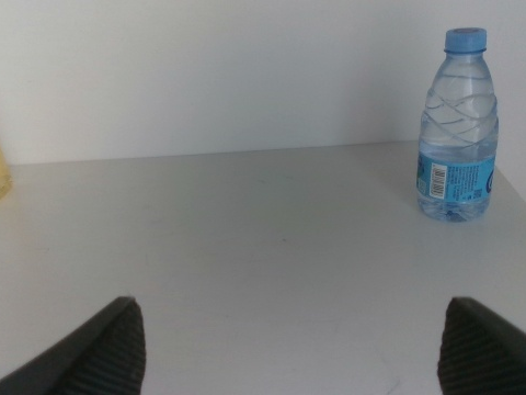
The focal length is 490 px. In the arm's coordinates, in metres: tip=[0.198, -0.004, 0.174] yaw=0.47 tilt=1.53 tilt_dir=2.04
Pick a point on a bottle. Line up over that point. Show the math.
Bottle: at (459, 115)
Going straight down, the gripper lands: below the picture
Gap right in the picture: about 0.146 m
Gap up in the picture: about 0.304 m
Picture right, in the arm's axes = (cos(yaw), sin(yaw)) = (cos(0.47), sin(0.47)) = (0.892, 0.453)
Picture up, in the arm's axes = (-sin(yaw), cos(yaw)) = (-0.453, 0.892)
Move = gap right * picture right + gap up * picture up = 0.146 * (0.892, 0.453) + 0.304 * (-0.453, 0.892) = (-0.007, 0.337) m
Goal = tip + move = (0.198, -0.004) + (-0.007, 0.337) = (0.191, 0.333) m
Distance to move = sqrt((-0.007)^2 + 0.337^2) = 0.337 m
Lined up before moving (within 0.02 m)? 0.337 >= 0.02, so no
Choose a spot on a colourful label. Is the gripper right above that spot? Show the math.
Colourful label: at (452, 181)
Going straight down, the gripper lands: below the picture
Gap right in the picture: about 0.141 m
Gap up in the picture: about 0.300 m
Picture right, in the arm's axes = (cos(yaw), sin(yaw)) = (cos(0.47), sin(0.47)) = (0.892, 0.453)
Picture up, in the arm's axes = (-sin(yaw), cos(yaw)) = (-0.453, 0.892)
Move = gap right * picture right + gap up * picture up = 0.141 * (0.892, 0.453) + 0.300 * (-0.453, 0.892) = (-0.010, 0.331) m
Goal = tip + move = (0.198, -0.004) + (-0.010, 0.331) = (0.188, 0.327) m
Distance to move = sqrt((-0.010)^2 + 0.331^2) = 0.331 m
Lined up (within 0.02 m)? 0.331 >= 0.02, so no
